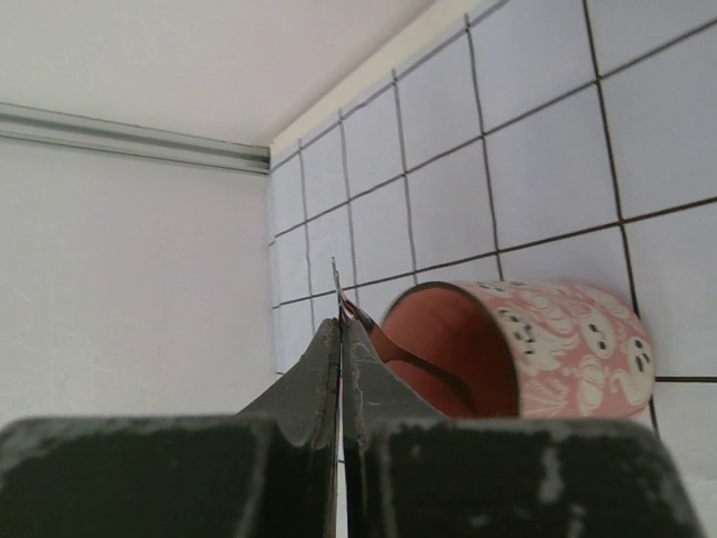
camera to the tipped pink cup at pixel (552, 346) longer than camera to point (352, 414)?
yes
I need to know which is nearer the camera, point (416, 177) or point (189, 74).
point (416, 177)
If you stretched a string from point (352, 414) straight to the tipped pink cup at pixel (552, 346), how long would it be in metres?
About 0.140 meters apart.
Tell me how far it is between point (101, 267) and point (416, 177). Measure in metres.
Just about 0.374 meters.
How far is point (20, 121) located from point (194, 53) in metres?
Just about 0.222 meters.
